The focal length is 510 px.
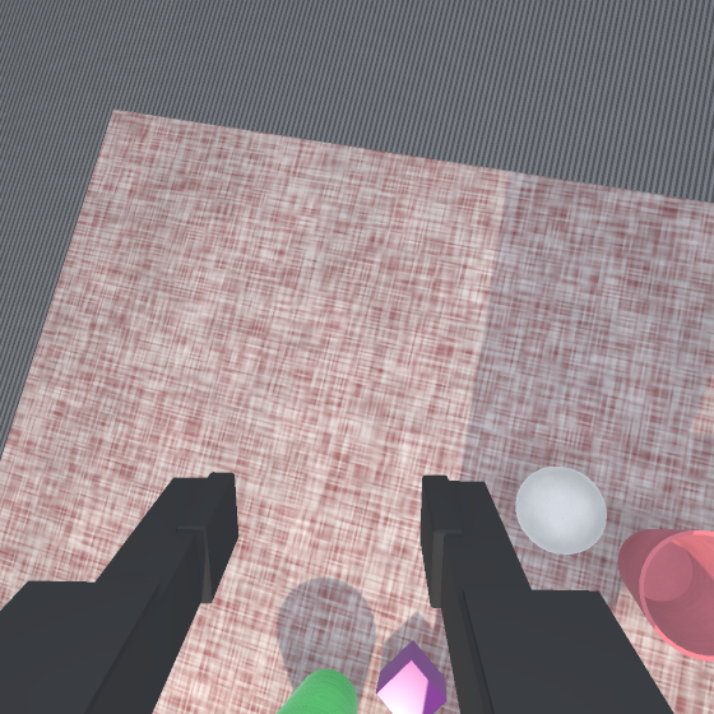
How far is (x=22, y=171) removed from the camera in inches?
66.68

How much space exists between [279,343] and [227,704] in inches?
12.70

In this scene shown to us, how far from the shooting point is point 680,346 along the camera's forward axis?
443mm

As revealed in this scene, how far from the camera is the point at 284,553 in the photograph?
0.46 meters

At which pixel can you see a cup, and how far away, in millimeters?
[673,585], 413 millimeters

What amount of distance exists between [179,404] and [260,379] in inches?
3.33

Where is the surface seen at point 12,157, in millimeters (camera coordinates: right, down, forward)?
(-1147, -664, 1707)

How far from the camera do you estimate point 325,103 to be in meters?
1.58

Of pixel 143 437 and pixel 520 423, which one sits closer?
pixel 520 423

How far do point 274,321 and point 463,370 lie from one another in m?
0.18

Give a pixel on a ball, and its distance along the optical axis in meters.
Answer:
[561, 510], 0.375 meters

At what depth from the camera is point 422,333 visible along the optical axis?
1.559 ft

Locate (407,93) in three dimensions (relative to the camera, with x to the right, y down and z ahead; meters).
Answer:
(0.152, -0.794, 1.547)

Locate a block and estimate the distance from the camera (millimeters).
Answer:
[411,684], 397 millimeters

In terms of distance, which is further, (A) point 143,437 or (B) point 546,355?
(A) point 143,437

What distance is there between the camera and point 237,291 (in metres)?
0.51

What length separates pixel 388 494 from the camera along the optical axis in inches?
18.03

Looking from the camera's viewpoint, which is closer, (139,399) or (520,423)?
(520,423)

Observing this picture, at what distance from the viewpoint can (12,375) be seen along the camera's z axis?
1587 millimetres

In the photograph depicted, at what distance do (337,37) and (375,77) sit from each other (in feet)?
0.63
